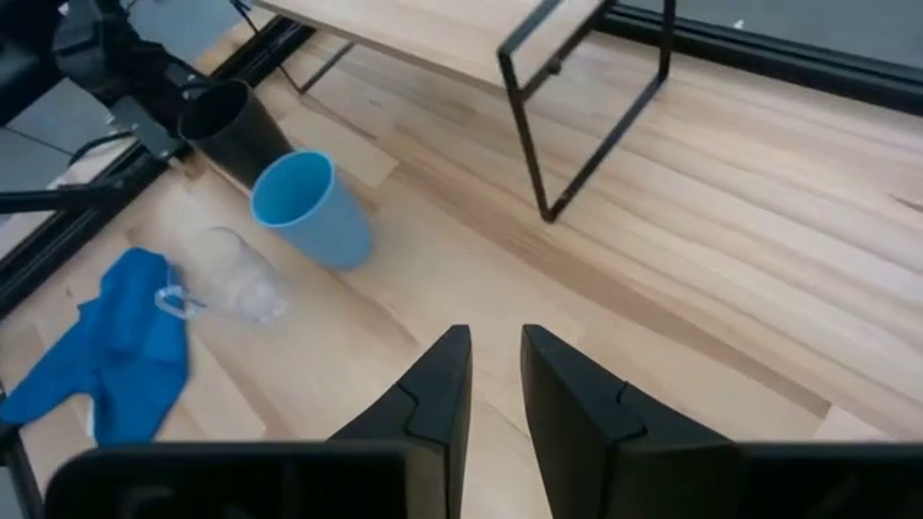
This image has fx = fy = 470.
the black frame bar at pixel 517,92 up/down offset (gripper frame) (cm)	5.2 up
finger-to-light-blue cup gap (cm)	30.4
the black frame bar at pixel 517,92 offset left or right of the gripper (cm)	2.6 right
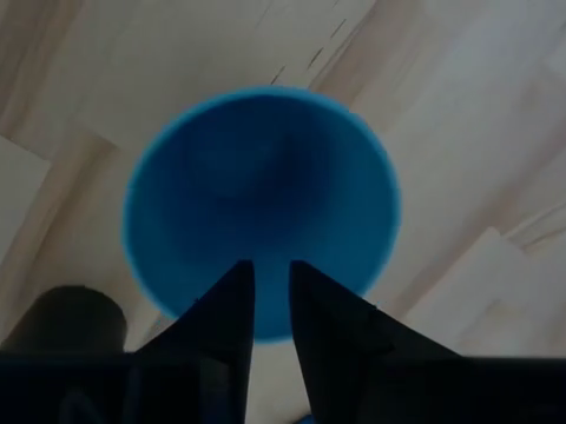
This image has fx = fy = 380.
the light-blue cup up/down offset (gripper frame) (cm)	0.1 up
